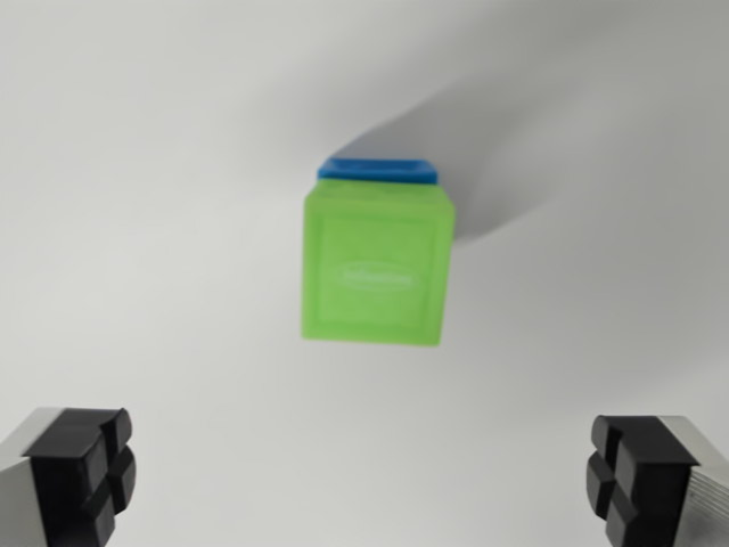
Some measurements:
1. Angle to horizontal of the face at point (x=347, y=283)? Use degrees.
1°
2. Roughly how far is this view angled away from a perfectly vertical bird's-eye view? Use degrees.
17°
